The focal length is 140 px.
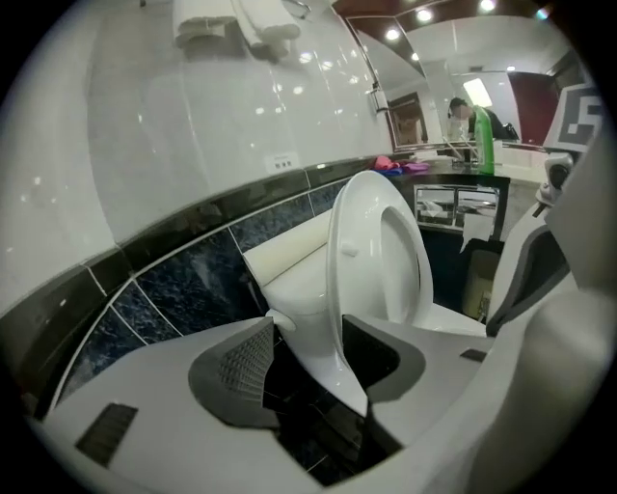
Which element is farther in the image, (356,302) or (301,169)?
(301,169)

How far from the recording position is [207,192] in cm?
24.6

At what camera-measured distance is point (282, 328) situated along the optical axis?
0.844 feet

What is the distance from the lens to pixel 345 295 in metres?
0.163

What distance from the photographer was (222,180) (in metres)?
0.258

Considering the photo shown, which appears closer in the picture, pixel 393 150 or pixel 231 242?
pixel 231 242

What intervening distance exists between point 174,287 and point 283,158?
0.381 metres

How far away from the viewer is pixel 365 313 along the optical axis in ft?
0.542

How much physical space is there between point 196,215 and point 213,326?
25.8cm

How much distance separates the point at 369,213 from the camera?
0.627 feet

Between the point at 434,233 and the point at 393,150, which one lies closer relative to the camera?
the point at 434,233

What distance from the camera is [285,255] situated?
0.300 m

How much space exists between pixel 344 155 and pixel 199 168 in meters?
0.445

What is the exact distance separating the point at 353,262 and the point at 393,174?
526 mm

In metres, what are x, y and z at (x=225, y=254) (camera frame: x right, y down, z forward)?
(-0.174, 0.017, 0.288)

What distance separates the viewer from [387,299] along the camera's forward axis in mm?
181

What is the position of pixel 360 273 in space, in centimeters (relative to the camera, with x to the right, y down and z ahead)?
(6.6, 3.4, 17.3)
